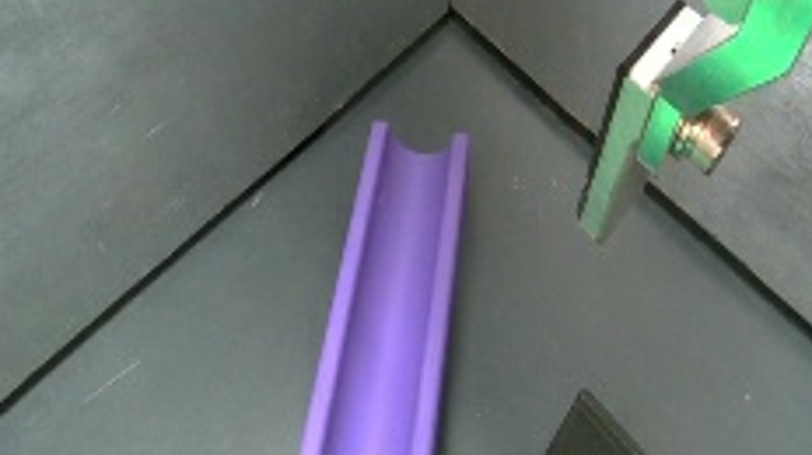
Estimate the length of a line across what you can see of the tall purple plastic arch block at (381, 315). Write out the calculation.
True size ≈ 5.5 cm
Edges: (334, 310), (445, 323)
Size in pixels = sqrt((445 - 334)^2 + (323 - 310)^2) = 112 px
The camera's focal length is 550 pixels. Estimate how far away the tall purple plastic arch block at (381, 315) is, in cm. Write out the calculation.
Distance = focal length * true size / size in pixels = 550 * 5.5 / 112 = 27.0 cm
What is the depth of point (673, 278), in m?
0.315
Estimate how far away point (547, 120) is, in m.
0.369
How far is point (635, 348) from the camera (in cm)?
29.6
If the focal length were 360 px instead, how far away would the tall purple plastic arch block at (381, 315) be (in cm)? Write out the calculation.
Distance = focal length * true size / size in pixels = 360 * 5.5 / 112 = 17.7 cm
